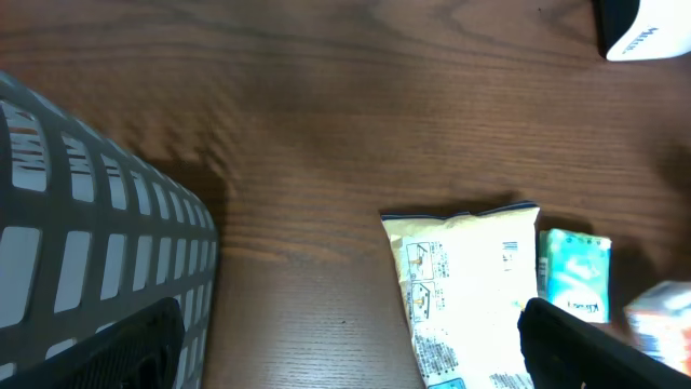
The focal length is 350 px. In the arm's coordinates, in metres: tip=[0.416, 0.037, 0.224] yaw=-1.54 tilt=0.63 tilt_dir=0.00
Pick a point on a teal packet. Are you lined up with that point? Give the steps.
Teal packet: pixel (574, 253)
Where the gripper would land if it went straight down: (342, 274)
Offset right in the image ≈ 0.198 m
Offset up in the image ≈ 0.020 m
Image right, in the arm's axes = (cos(yaw), sin(yaw)) = (cos(-1.54), sin(-1.54)) = (0.031, -1.000)
Image up, in the arm's axes = (-sin(yaw), cos(yaw)) = (1.000, 0.031)
Move = offset right · image right + offset up · image up = 0.198 · (0.031, -1.000) + 0.020 · (1.000, 0.031) = (0.026, -0.197) m
Goal = tip + move = (0.416, 0.037) + (0.026, -0.197) = (0.442, -0.160) m
Length of the move = √(0.026² + (-0.197)²) = 0.199 m
Lined up (within 0.02 m)? 0.199 ≥ 0.02, so no
